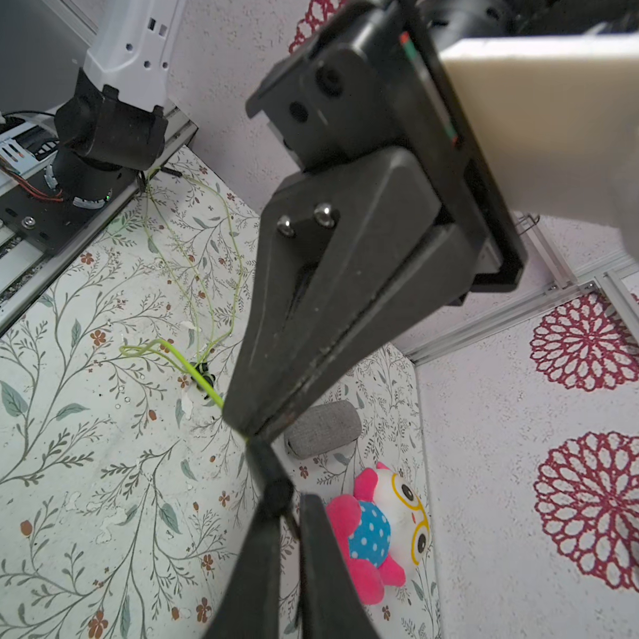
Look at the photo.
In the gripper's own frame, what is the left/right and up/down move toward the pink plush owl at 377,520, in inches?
4.4 right, then 13.7 down
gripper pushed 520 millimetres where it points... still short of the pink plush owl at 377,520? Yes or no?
No
